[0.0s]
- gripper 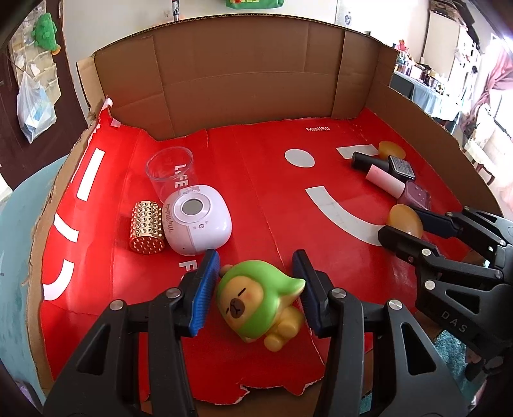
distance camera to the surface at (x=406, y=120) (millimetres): 181
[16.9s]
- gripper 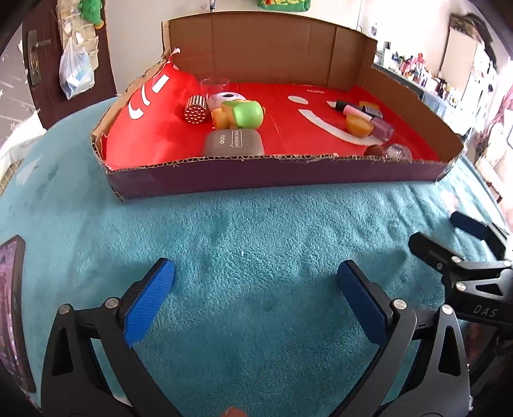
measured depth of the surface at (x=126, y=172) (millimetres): 105
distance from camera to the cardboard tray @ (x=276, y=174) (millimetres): 130
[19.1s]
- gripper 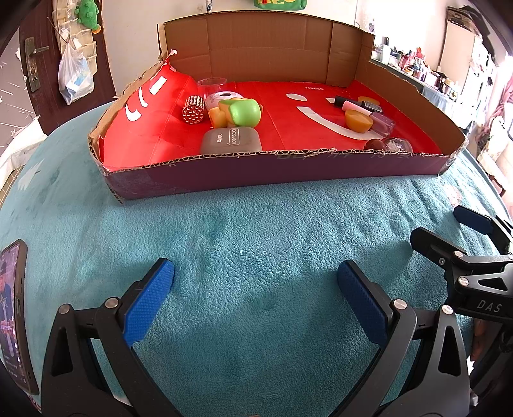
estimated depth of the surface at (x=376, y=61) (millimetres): 954
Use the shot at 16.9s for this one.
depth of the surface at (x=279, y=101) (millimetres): 252
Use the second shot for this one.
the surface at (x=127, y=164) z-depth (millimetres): 124
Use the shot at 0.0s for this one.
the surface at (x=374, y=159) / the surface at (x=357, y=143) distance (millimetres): 59
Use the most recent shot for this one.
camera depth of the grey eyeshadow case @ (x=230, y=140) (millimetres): 147
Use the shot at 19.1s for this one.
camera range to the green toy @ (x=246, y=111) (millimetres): 162
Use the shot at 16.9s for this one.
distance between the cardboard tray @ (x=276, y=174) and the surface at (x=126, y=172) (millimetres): 98
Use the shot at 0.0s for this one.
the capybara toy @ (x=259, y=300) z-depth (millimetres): 83
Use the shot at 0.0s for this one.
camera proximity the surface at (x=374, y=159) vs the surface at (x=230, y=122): surface at (x=374, y=159)
